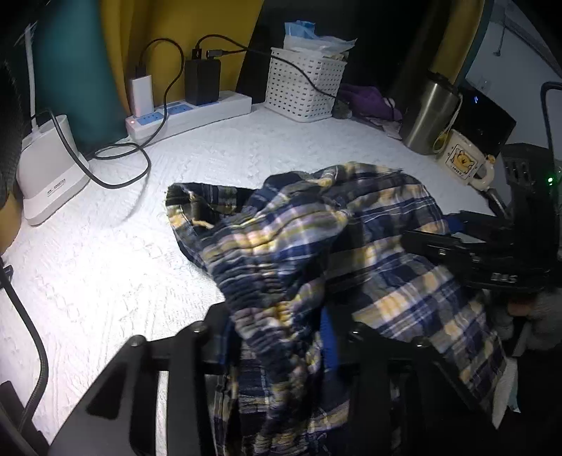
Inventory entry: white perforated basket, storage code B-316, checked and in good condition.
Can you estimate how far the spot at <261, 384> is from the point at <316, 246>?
It comes to 6.5 centimeters.
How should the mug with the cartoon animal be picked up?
Grip it gently by its handle and keep it upright in case there is liquid inside.
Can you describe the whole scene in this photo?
A crumpled plaid cloth garment lies on a white tabletop, with black robotic grippers reaching in from the bottom and the right. Behind it are a power strip with black cables, a white perforated basket, a metal tumbler and a mug with a cartoon animal on it. Yellow and teal fabric hangs at the back.
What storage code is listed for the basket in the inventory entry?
The storage code listed for the basket is B-316.
